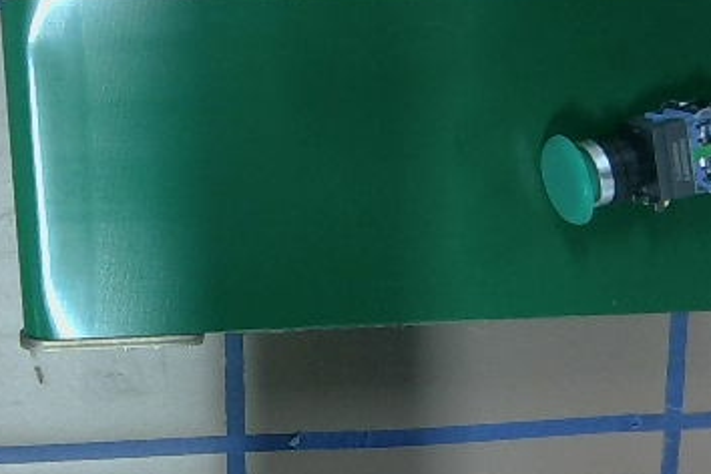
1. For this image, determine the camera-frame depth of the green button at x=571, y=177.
roughly 39.2 cm
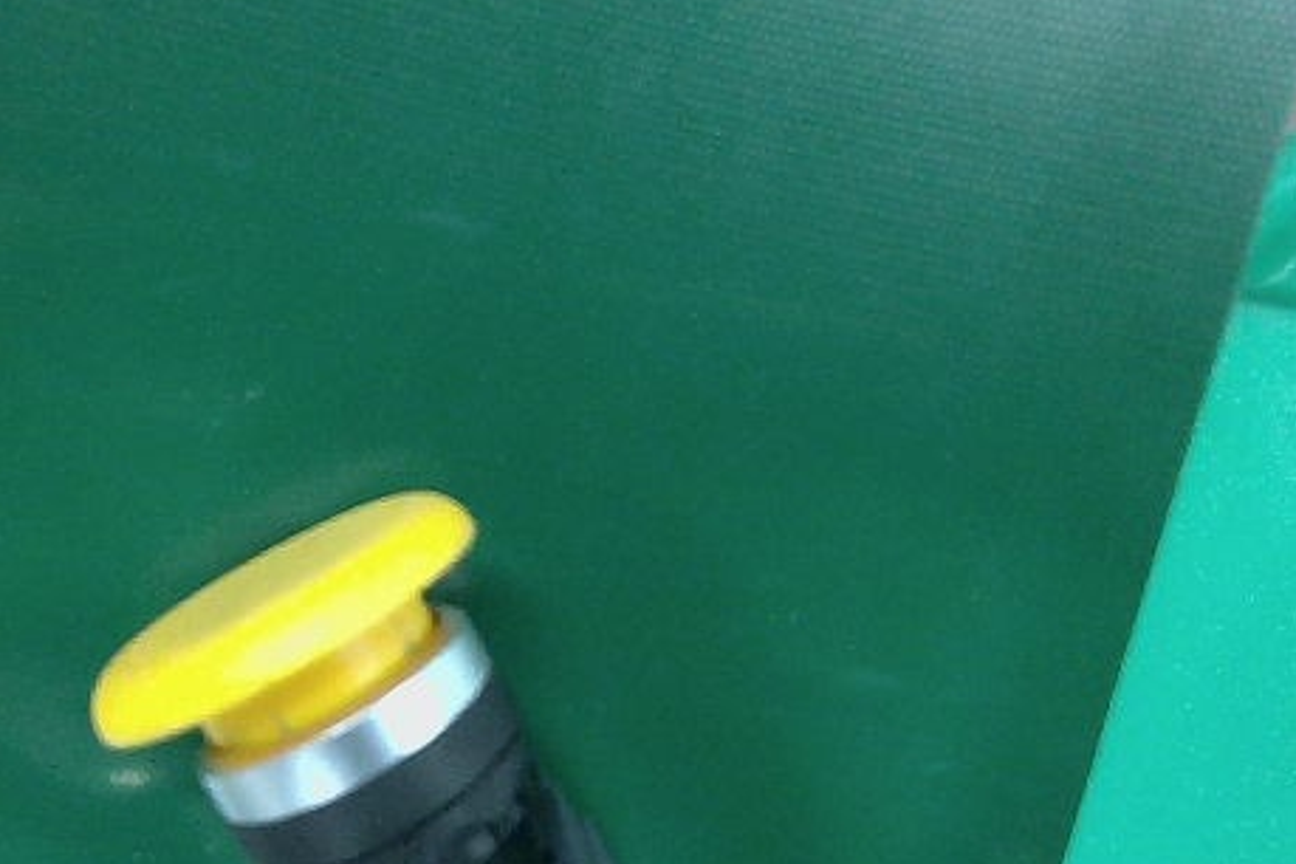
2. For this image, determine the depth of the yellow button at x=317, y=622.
roughly 12.1 cm
